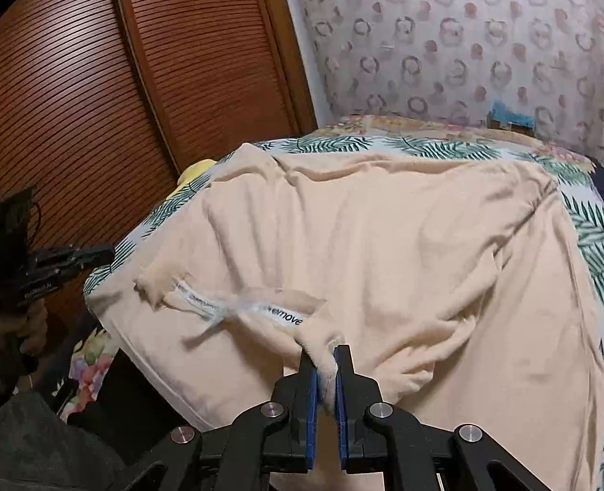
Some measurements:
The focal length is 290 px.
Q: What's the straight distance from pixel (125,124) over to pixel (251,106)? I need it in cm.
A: About 64 centimetres
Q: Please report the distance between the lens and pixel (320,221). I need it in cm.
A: About 28 centimetres
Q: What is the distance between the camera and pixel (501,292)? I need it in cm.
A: About 19 centimetres
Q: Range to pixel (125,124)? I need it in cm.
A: About 78 centimetres
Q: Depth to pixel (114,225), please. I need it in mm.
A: About 822 millimetres
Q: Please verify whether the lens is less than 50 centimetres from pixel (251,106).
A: No
